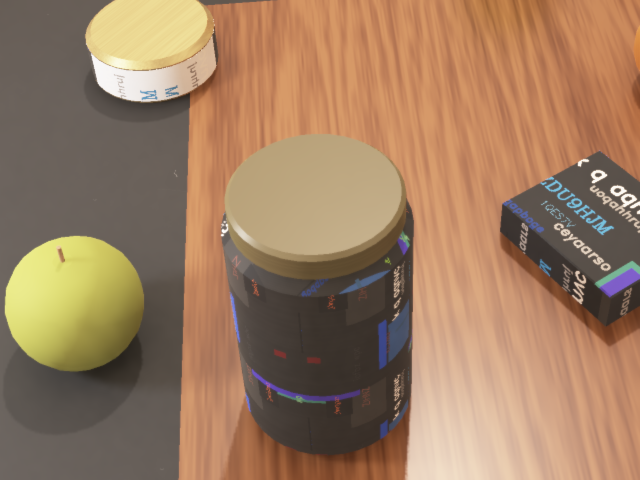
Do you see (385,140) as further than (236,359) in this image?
Yes

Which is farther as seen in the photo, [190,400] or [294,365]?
[190,400]

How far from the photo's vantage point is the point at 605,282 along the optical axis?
2.091 ft

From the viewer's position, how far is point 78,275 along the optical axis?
0.605 meters

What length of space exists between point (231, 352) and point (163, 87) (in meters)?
0.214

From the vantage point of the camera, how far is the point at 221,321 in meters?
0.663

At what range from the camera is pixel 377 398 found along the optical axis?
0.573 meters

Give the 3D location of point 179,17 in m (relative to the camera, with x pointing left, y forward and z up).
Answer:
(0.093, 0.799, 0.147)

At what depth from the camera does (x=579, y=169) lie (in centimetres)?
69.7

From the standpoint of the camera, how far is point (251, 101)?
0.791 metres

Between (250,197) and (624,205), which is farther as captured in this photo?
(624,205)

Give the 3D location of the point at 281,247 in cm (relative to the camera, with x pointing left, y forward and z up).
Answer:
(1.6, 50.0, -0.3)

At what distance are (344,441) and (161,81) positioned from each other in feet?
0.981

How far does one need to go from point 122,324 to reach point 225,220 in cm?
10.9

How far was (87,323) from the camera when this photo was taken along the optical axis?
60.2 centimetres

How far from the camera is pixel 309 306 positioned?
512 millimetres

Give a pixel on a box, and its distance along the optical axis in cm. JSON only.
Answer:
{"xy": [583, 234], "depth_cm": 66.2}

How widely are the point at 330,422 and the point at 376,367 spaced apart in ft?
0.130
